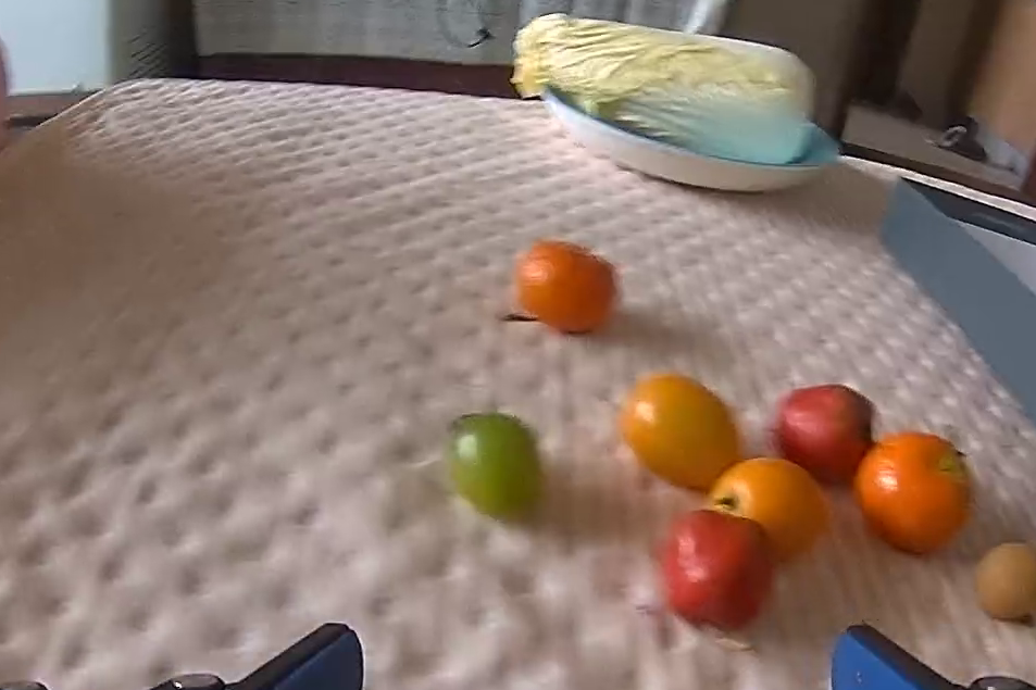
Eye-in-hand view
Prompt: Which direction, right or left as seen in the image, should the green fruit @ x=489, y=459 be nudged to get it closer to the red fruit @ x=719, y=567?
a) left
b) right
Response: b)

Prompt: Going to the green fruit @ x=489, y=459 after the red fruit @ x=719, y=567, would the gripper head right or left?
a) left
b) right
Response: a)

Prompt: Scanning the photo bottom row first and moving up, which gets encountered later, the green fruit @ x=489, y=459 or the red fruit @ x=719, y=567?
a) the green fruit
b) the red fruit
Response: a)

